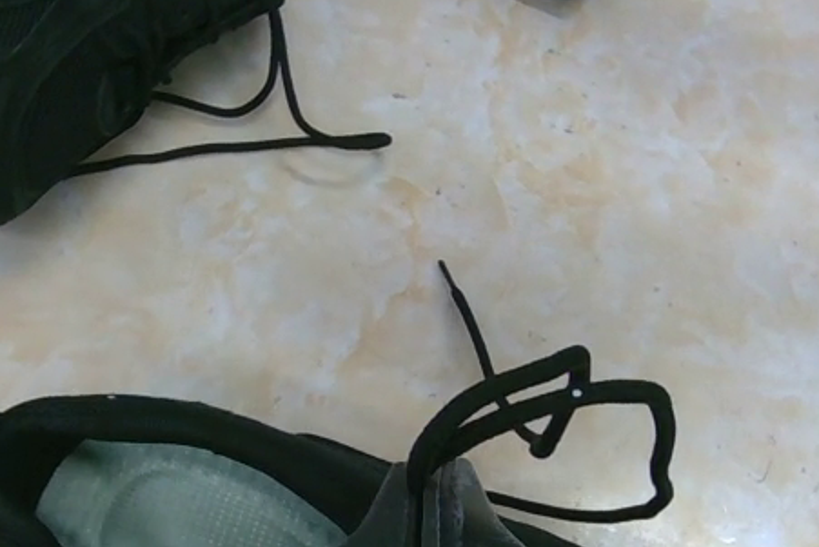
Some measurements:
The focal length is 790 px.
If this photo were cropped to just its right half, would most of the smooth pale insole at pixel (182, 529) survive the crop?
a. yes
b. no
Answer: b
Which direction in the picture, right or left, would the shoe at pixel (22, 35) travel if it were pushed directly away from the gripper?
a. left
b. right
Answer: a
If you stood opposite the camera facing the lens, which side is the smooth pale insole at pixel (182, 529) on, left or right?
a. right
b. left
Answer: a
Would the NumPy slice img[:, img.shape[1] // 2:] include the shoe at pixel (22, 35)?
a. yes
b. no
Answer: b
